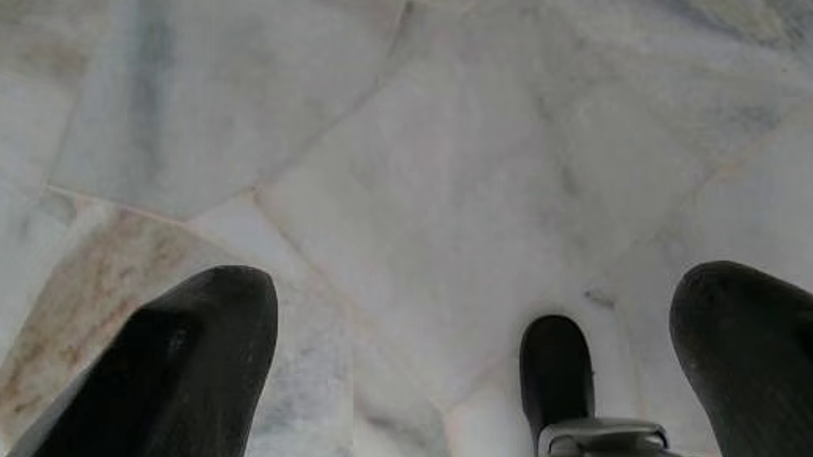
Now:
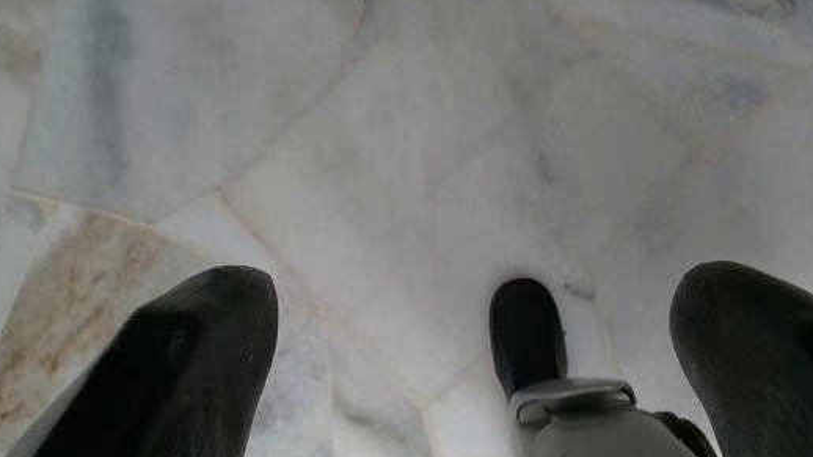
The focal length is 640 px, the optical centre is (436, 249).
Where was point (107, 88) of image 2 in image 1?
[149, 92]
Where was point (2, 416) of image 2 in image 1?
[17, 409]
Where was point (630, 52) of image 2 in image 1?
[649, 75]
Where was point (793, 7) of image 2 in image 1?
[801, 39]
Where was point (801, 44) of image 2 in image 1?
[809, 74]
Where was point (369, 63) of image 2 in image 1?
[402, 77]
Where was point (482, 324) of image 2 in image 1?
[505, 329]
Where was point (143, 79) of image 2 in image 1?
[184, 85]
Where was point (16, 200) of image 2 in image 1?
[51, 195]
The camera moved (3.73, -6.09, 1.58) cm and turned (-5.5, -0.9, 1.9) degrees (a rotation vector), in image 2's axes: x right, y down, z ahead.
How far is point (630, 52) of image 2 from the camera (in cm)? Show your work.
In image 1: (649, 75)
Lens distortion: small
Without the rotation = (649, 75) rotated by (5.5, 0.9, -1.9) degrees = (660, -2)
Parallax in y = -2 − 52 = -54 px
Pixels from centre = -2 − 249 = -251 px
Depth = (focal length × move down − pixels from centre × move ahead) / parallax = (640 × (-6.09) − (-251) × 1.58) / (-54) = (-3897.6 − (-396.58)) / (-54) = -3501.02 / (-54) = 64.8 cm
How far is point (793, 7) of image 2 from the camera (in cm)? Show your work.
In image 1: (801, 39)
Lens distortion: small
Without the rotation = (801, 39) rotated by (5.5, 0.9, -1.9) degrees = (820, -47)
Parallax in y = -47 − 7 = -54 px
Pixels from centre = -47 − 249 = -296 px
Depth = (focal length × move down − pixels from centre × move ahead) / parallax = (640 × (-6.09) − (-296) × 1.58) / (-54) = (-3897.6 − (-467.68)) / (-54) = -3429.92 / (-54) = 63.5 cm
